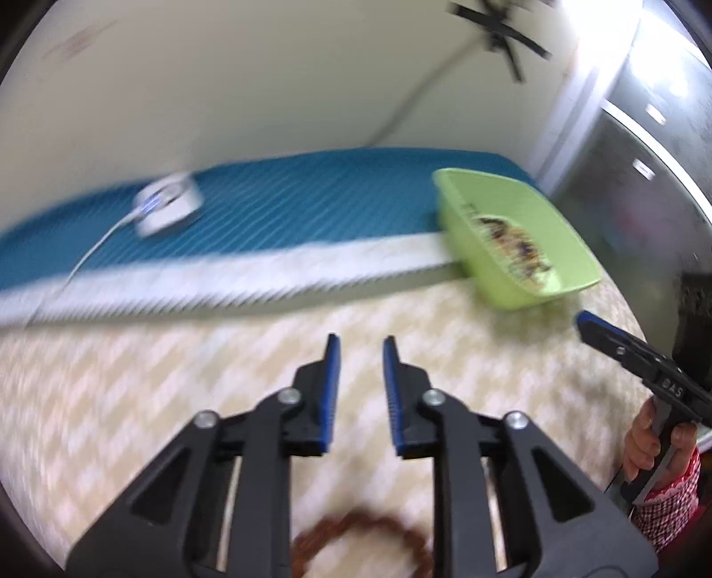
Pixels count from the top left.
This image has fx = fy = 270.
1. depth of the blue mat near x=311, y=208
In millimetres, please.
about 255 mm
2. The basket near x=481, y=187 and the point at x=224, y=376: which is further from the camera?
the basket near x=481, y=187
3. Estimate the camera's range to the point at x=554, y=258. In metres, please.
about 0.264 m
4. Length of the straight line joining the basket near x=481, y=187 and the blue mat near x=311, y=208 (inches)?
about 7.8 in
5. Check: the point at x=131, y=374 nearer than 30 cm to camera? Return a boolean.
true
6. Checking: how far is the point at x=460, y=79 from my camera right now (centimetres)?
about 28.3 cm
